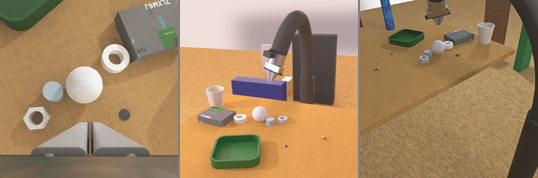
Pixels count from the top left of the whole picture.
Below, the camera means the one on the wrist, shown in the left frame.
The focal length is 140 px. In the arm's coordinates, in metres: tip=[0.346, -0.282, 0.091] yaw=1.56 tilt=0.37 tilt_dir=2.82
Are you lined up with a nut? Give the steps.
Nut: pixel (29, 116)
Where the gripper would land: (79, 119)
Offset right in the image ~ -0.092 m
Offset up in the image ~ 0.007 m
Image right, in the arm's axes = (cos(yaw), sin(yaw)) = (cos(1.56), sin(1.56)) = (0.011, 1.000)
Image up, in the arm's axes = (-sin(yaw), cos(yaw)) = (-1.000, 0.011)
Move = offset right * image right + offset up * image up = -0.092 * (0.011, 1.000) + 0.007 * (-1.000, 0.011) = (-0.008, -0.092) m
Goal = tip + move = (0.346, -0.282) + (-0.008, -0.092) = (0.338, -0.374) m
Distance to move = sqrt((-0.008)**2 + (-0.092)**2) = 0.092 m
Lined up (within 0.02 m)? 0.092 >= 0.02, so no
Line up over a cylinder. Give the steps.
Cylinder: pixel (53, 91)
Where the gripper would land: (79, 119)
Offset right in the image ~ -0.052 m
Offset up in the image ~ 0.051 m
Image right, in the arm's axes = (cos(yaw), sin(yaw)) = (cos(1.56), sin(1.56)) = (0.011, 1.000)
Image up, in the arm's axes = (-sin(yaw), cos(yaw)) = (-1.000, 0.011)
Move = offset right * image right + offset up * image up = -0.052 * (0.011, 1.000) + 0.051 * (-1.000, 0.011) = (-0.052, -0.051) m
Goal = tip + move = (0.346, -0.282) + (-0.052, -0.051) = (0.294, -0.333) m
Distance to move = sqrt((-0.052)**2 + (-0.051)**2) = 0.073 m
Already lined up (within 0.02 m)? 0.073 >= 0.02, so no
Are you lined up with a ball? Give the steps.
Ball: pixel (84, 85)
Where the gripper would land: (79, 119)
Offset right in the image ~ 0.002 m
Offset up in the image ~ 0.056 m
Image right, in the arm's axes = (cos(yaw), sin(yaw)) = (cos(1.56), sin(1.56)) = (0.011, 1.000)
Image up, in the arm's axes = (-sin(yaw), cos(yaw)) = (-1.000, 0.011)
Move = offset right * image right + offset up * image up = 0.002 * (0.011, 1.000) + 0.056 * (-1.000, 0.011) = (-0.056, 0.003) m
Goal = tip + move = (0.346, -0.282) + (-0.056, 0.003) = (0.290, -0.279) m
Distance to move = sqrt((-0.056)**2 + 0.003**2) = 0.056 m
Lined up (within 0.02 m)? 0.056 >= 0.02, so no
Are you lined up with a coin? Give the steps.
Coin: pixel (124, 114)
Where the gripper would land: (79, 119)
Offset right in the image ~ 0.090 m
Offset up in the image ~ 0.010 m
Image right, in the arm's axes = (cos(yaw), sin(yaw)) = (cos(1.56), sin(1.56)) = (0.011, 1.000)
Image up, in the arm's axes = (-sin(yaw), cos(yaw)) = (-1.000, 0.011)
Move = offset right * image right + offset up * image up = 0.090 * (0.011, 1.000) + 0.010 * (-1.000, 0.011) = (-0.009, 0.090) m
Goal = tip + move = (0.346, -0.282) + (-0.009, 0.090) = (0.337, -0.192) m
Distance to move = sqrt((-0.009)**2 + 0.090**2) = 0.090 m
Lined up (within 0.02 m)? 0.090 >= 0.02, so no
